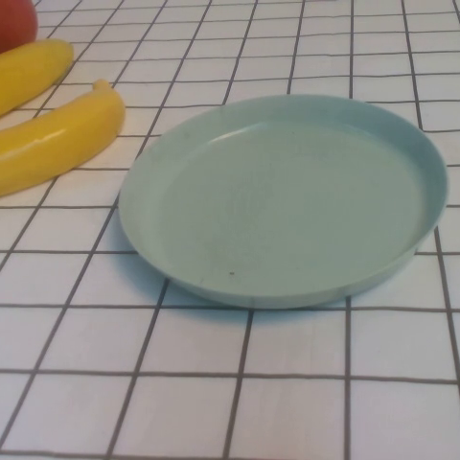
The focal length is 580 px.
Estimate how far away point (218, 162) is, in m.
0.405
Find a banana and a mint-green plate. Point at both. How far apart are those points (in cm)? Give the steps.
Banana: at (42, 148), depth ≈ 38.7 cm
Mint-green plate: at (279, 201), depth ≈ 36.9 cm
Gap across the image ≈ 16.1 cm
Depth gap = 38.7 - 36.9 = 1.8 cm
Straight-line distance = √(gap across the image² + depth gap²) = √(16.1² + 1.8²) = 16.2 cm
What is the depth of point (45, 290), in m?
0.331
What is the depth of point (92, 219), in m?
0.374
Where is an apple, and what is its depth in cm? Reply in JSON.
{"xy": [17, 19], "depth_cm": 49.9}
